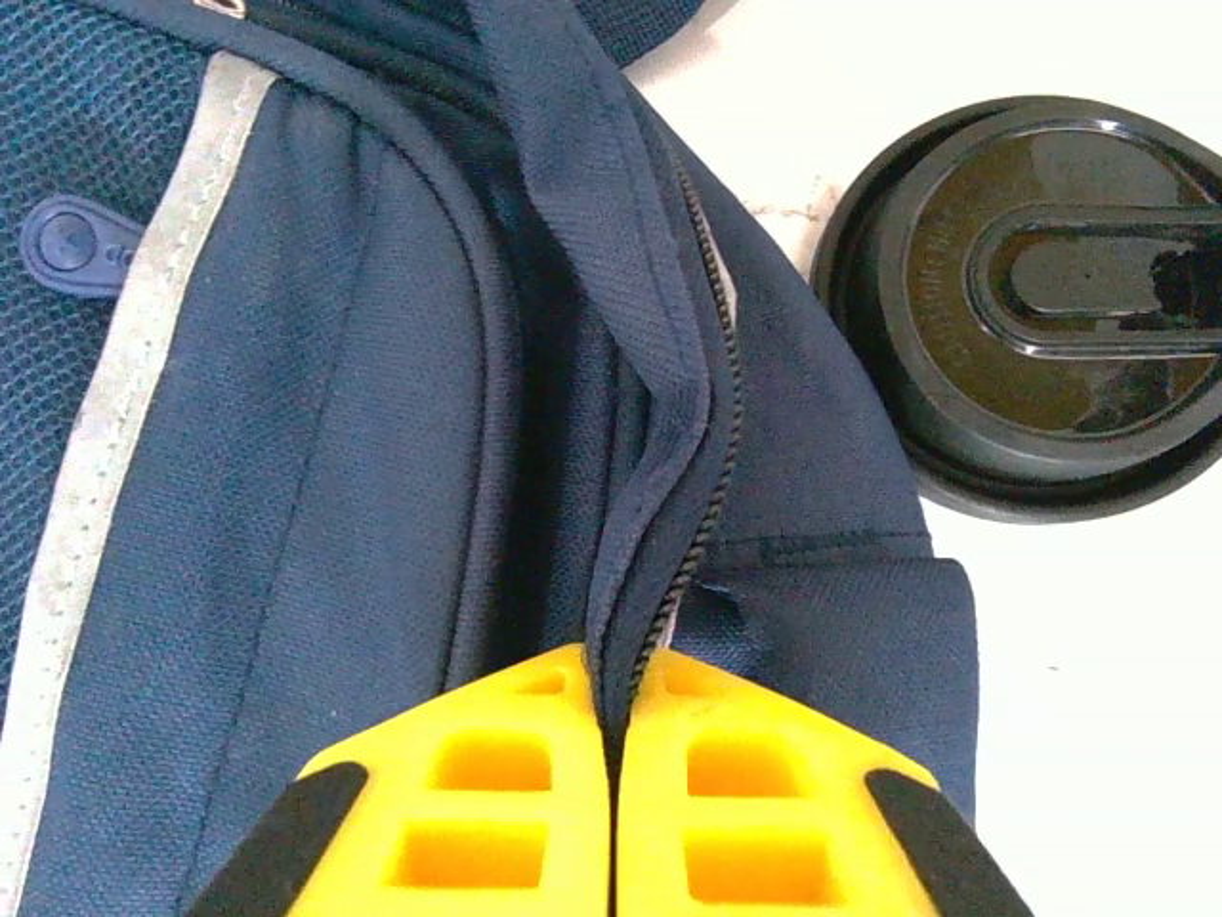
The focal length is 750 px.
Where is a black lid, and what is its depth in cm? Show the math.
Pixel: (1020, 262)
Edges: (1017, 100), (1017, 518)
Size in the image = 518 - 100 = 418 px
Actual size ≈ 8.2 cm
Distance from the camera = focal length · actual size / size in the image = 750 · 8.2 / 418 = 14.7 cm
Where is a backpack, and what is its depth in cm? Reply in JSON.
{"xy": [413, 377], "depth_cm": 9.9}
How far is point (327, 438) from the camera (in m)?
0.10
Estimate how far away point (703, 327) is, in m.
0.08
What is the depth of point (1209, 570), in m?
0.15
